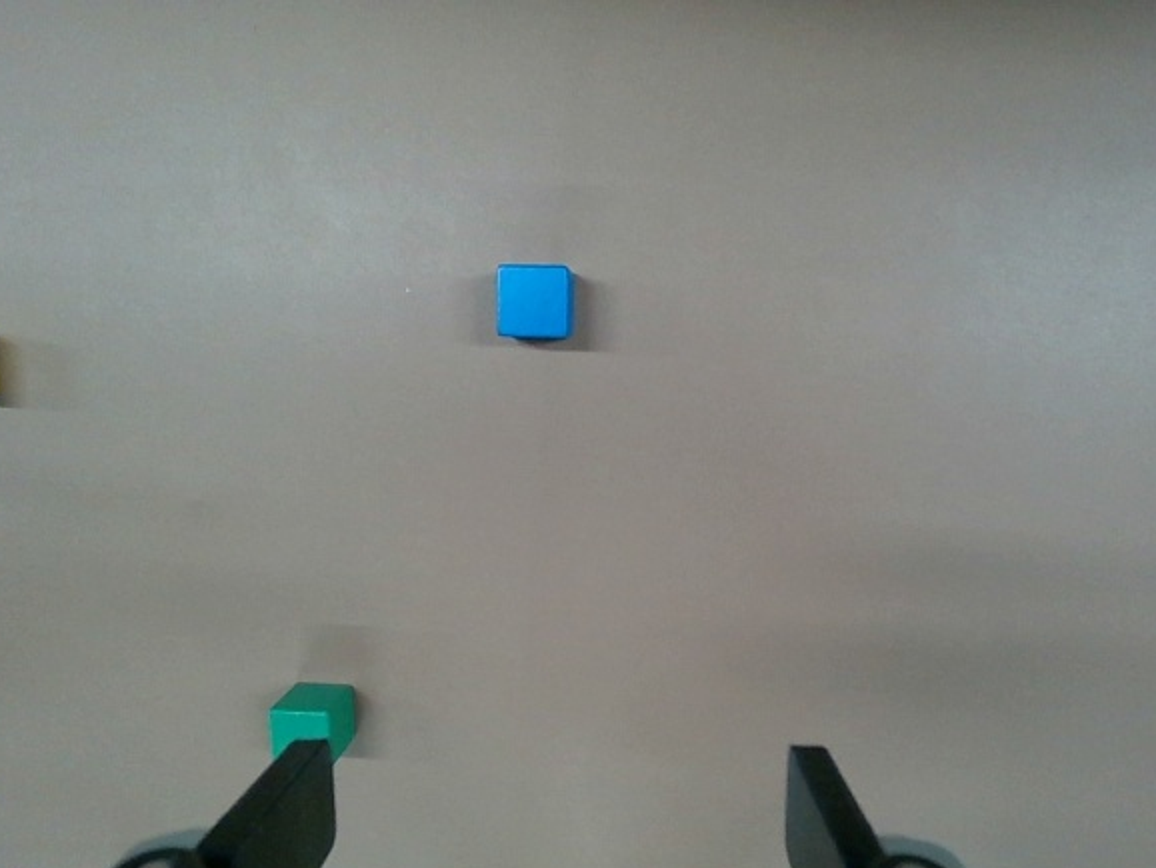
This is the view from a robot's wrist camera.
Calculate the distance from the green cube seen at (319, 711) to the blue block seen at (537, 291). Tell me briefly.
Answer: 36.9cm or so.
Planning a pinch grasp: is the blue block seen at (537, 291) narrower than the 2.1cm finger gap?
Answer: no
